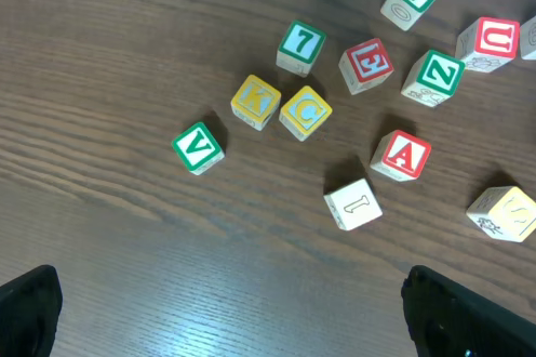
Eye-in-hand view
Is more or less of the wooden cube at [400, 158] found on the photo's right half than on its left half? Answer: more
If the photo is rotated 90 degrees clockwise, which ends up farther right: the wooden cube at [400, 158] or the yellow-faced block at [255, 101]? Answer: the yellow-faced block
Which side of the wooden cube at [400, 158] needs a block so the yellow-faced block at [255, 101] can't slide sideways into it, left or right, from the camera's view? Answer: left
